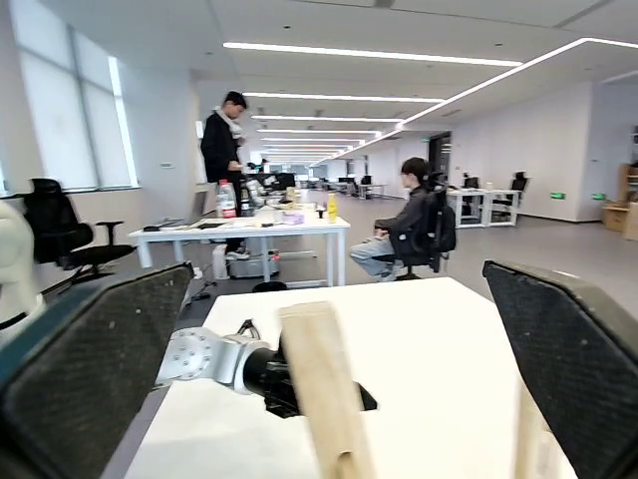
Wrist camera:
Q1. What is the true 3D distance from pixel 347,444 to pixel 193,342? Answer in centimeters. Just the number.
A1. 20

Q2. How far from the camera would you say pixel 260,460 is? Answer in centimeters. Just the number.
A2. 35

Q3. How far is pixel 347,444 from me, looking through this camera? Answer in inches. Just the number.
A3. 10

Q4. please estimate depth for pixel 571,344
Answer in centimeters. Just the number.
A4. 6

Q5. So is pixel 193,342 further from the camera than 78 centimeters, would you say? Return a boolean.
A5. false

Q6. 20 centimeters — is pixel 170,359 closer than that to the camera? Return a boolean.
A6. false

